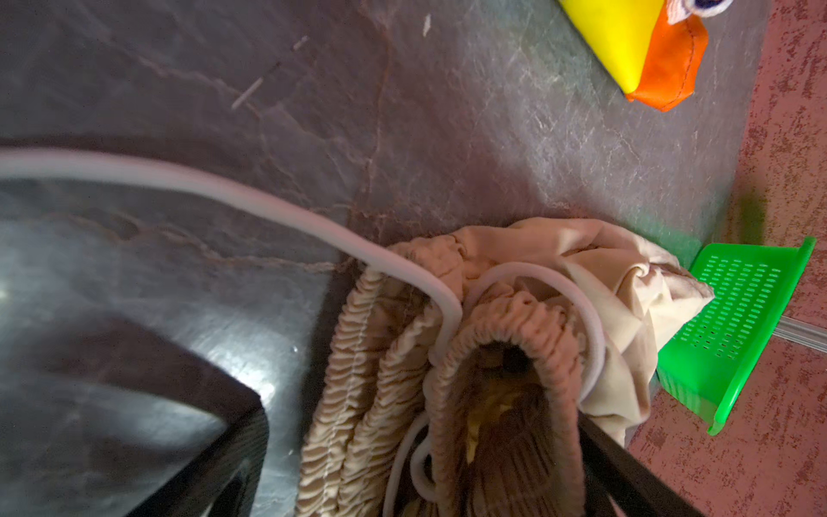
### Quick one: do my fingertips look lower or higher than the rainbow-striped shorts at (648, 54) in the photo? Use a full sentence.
The fingertips are lower in the photo.

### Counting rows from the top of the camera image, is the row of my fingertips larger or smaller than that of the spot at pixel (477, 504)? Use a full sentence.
The row number is smaller for the fingertips.

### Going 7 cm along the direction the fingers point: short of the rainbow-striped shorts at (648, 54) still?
yes

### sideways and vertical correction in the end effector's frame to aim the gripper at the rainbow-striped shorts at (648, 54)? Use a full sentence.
In the end effector's frame, pointing the fingers straight at the rainbow-striped shorts at (648, 54) calls for a shift of 4.8 in right and 4.2 in up.

